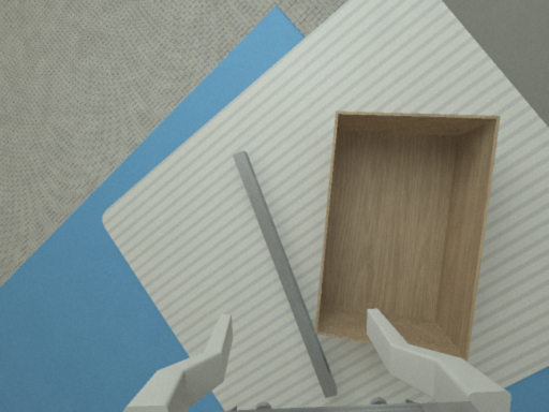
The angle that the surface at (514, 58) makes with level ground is 90 deg.
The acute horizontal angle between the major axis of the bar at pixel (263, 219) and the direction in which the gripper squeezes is 70 deg.
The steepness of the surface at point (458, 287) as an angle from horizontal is 90 deg.
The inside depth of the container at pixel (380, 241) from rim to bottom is 0.064 m.
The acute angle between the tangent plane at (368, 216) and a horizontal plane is 0 deg.
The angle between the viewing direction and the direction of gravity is 12 deg.
